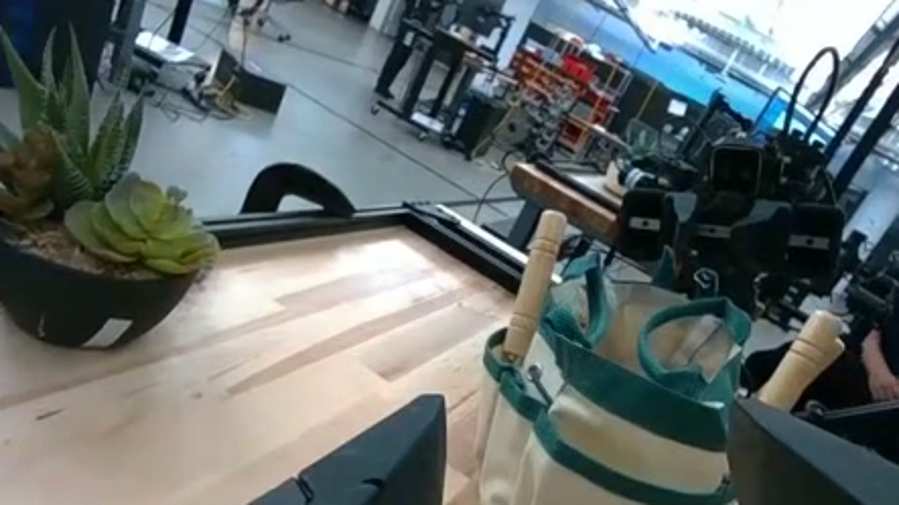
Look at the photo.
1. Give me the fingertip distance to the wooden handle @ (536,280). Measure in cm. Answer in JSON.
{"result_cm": 28.1}
